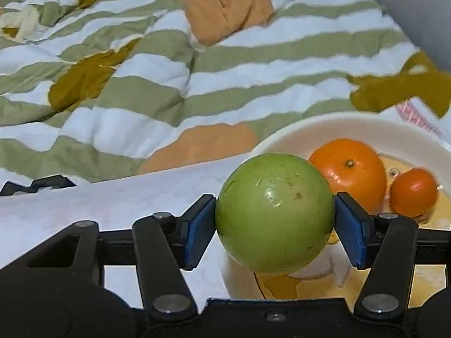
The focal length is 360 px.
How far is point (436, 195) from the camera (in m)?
0.231
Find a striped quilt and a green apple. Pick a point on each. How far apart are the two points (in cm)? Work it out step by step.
Striped quilt: at (87, 76), depth: about 59.5 cm
Green apple: at (275, 206), depth: about 12.4 cm
Offset across the image: about 37.2 cm
Depth offset = 59.5 - 12.4 = 47.1 cm
Straight-line distance = sqrt(offset across the image^2 + depth offset^2) = sqrt(37.2^2 + 47.1^2) = 60.0 cm
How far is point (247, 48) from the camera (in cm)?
72.5
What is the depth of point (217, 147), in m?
0.473
